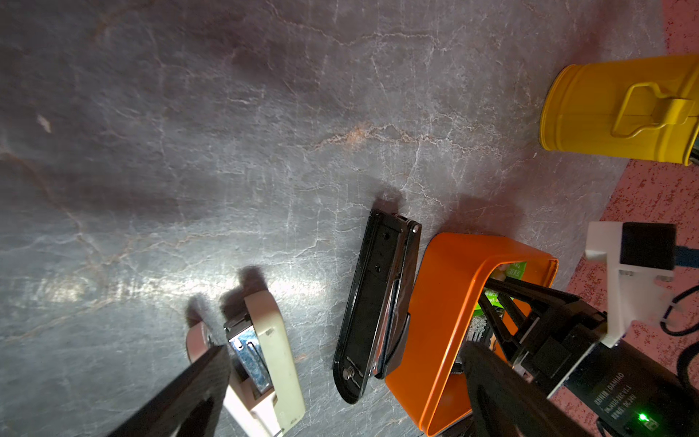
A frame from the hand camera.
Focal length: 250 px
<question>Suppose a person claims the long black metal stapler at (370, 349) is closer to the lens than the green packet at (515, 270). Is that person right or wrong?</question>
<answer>right</answer>
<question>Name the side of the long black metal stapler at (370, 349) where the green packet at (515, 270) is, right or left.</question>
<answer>right</answer>
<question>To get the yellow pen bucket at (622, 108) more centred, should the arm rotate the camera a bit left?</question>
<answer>no</answer>
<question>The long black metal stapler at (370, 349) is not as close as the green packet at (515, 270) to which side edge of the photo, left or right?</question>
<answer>right</answer>
